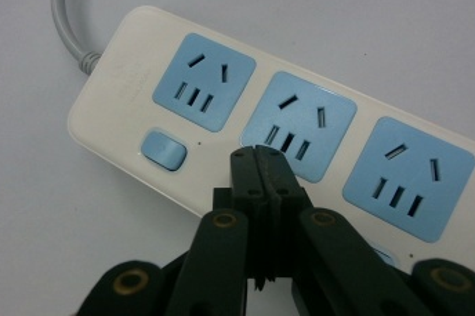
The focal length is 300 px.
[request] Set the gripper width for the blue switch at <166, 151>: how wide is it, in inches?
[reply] 0.5 in.
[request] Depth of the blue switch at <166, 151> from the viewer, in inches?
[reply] 4.7 in.
